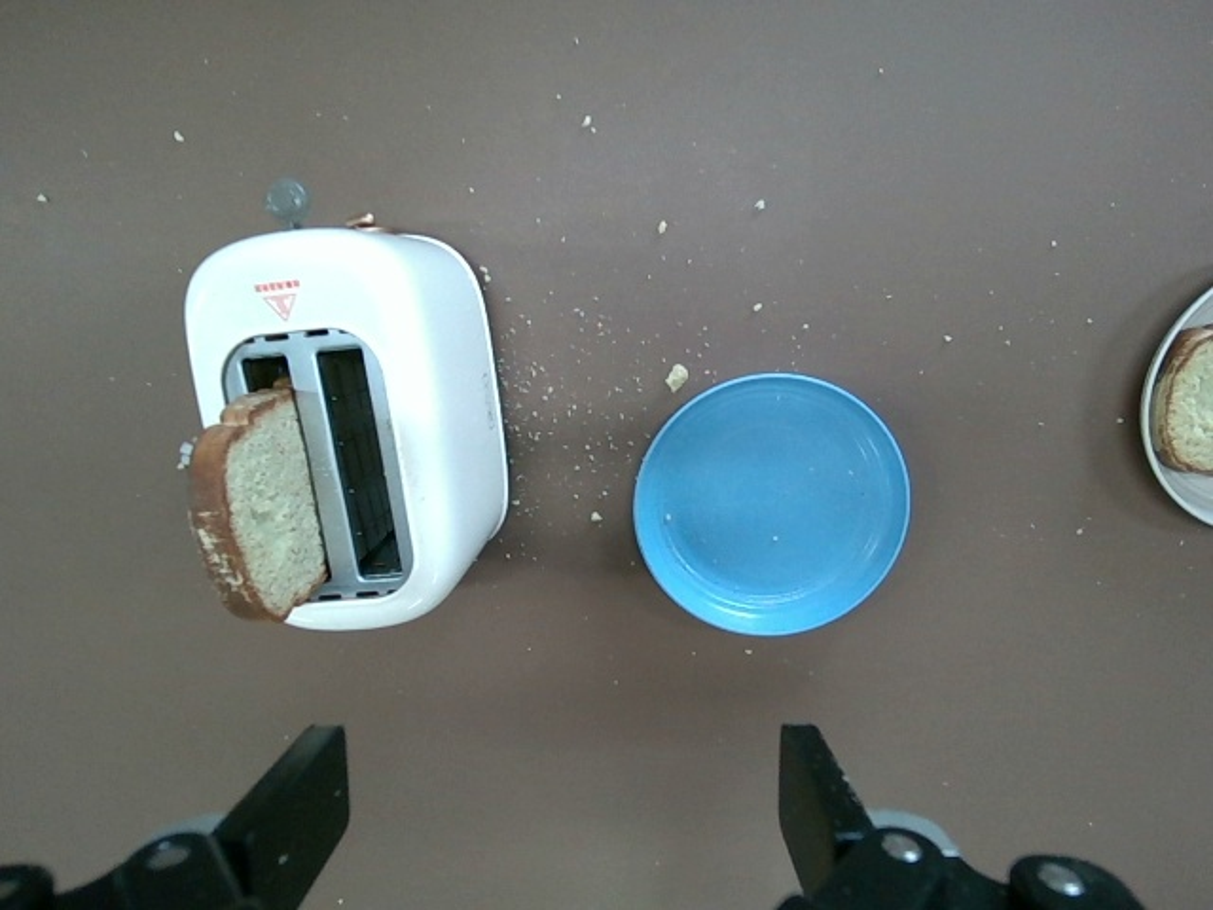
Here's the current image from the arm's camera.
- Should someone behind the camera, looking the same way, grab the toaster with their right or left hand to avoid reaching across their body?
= left
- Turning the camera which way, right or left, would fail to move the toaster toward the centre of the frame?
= right
